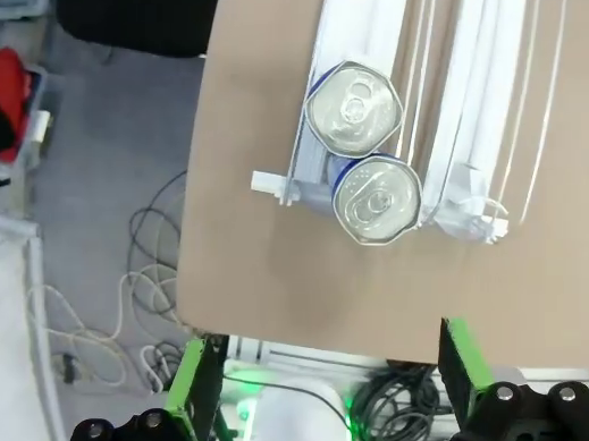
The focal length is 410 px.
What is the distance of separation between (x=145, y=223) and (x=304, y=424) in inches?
39.91

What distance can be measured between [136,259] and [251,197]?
113.1cm

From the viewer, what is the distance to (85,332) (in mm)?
1451

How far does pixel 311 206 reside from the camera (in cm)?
36.5

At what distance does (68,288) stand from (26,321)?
0.875 ft

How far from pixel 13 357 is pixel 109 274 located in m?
0.573

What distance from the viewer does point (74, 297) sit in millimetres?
1421

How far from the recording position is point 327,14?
0.324m

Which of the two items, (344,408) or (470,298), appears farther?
(344,408)

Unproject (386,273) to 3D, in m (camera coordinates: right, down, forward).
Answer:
(0.088, 0.052, 0.388)

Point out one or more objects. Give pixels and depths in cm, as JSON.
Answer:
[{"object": "dispenser", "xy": [479, 57], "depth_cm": 32.5}]

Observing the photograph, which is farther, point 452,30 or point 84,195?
point 84,195

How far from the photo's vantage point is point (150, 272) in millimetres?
1379

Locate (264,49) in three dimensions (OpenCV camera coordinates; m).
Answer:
(-0.027, -0.149, 0.338)

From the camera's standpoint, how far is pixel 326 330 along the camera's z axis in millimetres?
406

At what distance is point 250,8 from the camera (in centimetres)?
32.9

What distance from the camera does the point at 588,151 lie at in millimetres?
347

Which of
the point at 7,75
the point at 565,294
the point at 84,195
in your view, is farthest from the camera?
the point at 84,195
